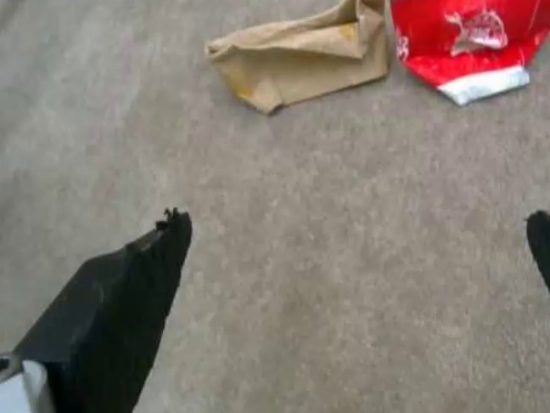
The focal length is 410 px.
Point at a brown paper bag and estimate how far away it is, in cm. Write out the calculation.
Position in the image: (273, 65)
Opposite edges: (232, 89), (384, 19)
Span in the image = sqrt((384 - 232)^2 + (89 - 19)^2) = 167 px
Real span ≈ 16.4 cm
Distance = focal length * real span / span in the image = 410 * 16.4 / 167 = 40.3 cm
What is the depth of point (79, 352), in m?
0.075
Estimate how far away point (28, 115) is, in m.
0.534
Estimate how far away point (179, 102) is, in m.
0.481
